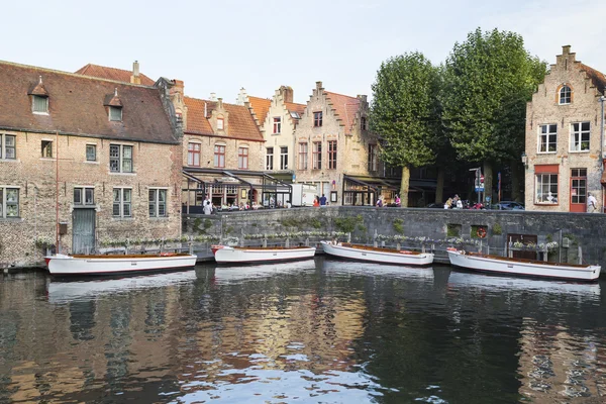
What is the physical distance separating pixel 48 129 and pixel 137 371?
21702 mm

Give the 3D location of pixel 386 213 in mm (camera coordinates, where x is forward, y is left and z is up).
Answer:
(44188, -6227, -868)

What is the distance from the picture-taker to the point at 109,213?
35.4 meters

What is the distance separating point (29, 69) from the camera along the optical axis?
35000mm

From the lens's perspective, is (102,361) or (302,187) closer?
(102,361)

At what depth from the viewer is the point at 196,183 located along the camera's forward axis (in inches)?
1908

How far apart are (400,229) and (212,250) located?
14352 mm

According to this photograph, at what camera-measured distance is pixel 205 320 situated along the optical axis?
21391 millimetres

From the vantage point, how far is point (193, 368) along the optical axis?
1591 centimetres

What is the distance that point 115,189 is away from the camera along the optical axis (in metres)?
35.8

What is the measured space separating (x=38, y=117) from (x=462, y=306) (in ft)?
81.5

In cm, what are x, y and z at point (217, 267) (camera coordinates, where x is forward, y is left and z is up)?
(3597, 519, -396)

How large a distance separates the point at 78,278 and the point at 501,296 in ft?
68.3

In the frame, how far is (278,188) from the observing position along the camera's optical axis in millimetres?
53219

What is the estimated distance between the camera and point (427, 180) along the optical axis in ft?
200

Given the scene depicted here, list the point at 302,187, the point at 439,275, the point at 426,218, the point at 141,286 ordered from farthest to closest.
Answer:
the point at 302,187
the point at 426,218
the point at 439,275
the point at 141,286

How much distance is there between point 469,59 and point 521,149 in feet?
26.9

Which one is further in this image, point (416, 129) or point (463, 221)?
point (416, 129)

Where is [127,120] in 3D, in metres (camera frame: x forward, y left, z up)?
(37.22, 11.03, 5.12)

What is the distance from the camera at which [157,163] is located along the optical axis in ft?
124

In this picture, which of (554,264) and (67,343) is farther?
(554,264)

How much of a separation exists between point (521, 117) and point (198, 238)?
25691mm

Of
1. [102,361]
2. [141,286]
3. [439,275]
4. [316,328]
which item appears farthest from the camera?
[439,275]
